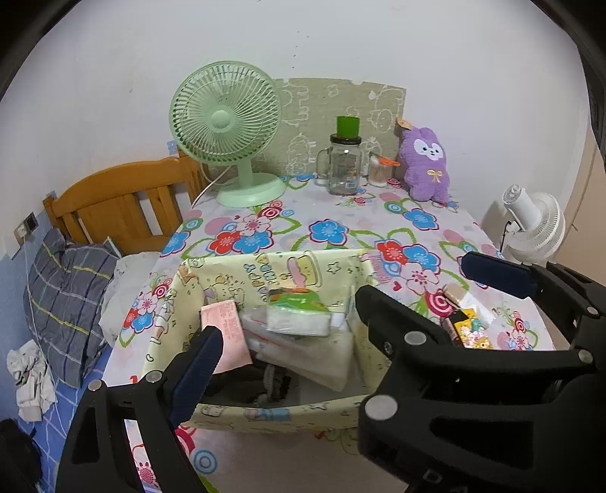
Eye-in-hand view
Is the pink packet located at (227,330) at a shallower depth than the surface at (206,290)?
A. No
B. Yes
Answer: B
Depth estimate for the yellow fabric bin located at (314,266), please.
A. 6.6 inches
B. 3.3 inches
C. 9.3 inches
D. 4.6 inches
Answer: C
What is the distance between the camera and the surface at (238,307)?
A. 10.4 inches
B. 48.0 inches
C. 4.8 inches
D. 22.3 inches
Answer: A
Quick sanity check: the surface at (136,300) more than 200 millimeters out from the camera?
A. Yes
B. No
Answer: A
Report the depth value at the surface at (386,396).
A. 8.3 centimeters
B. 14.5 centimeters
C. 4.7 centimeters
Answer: C
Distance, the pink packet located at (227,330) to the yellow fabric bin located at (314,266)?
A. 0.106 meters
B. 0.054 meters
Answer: A
